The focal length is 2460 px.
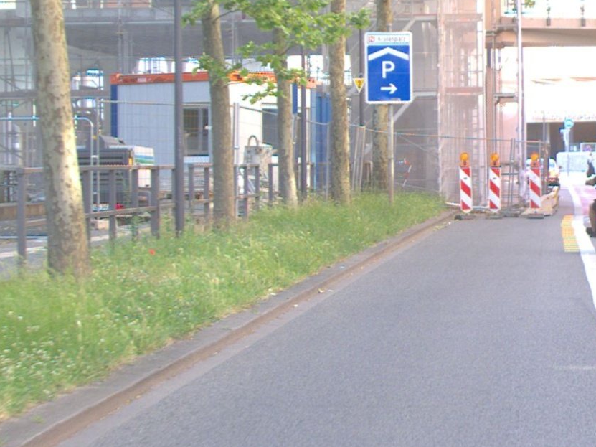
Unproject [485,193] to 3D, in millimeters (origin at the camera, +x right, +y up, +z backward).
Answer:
(4542, 730, -59439)

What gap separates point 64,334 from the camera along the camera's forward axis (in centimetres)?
1598

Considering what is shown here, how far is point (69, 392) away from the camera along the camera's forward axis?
14.0 metres

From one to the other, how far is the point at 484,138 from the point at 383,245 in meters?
30.8

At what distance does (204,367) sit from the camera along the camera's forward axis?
56.0 ft

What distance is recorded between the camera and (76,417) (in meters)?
13.1

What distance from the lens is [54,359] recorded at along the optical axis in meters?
14.9

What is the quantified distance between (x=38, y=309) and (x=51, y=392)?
2032 millimetres

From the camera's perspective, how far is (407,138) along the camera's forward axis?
204 feet

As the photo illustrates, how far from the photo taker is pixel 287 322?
70.3 feet

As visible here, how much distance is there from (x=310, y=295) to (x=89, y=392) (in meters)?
9.77

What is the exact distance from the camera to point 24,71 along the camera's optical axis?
241 ft

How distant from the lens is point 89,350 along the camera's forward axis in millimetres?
15278

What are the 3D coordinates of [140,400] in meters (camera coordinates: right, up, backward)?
(-0.93, -1.04, -14.61)

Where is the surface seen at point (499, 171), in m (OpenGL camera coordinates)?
(5.49, 1.43, -66.90)
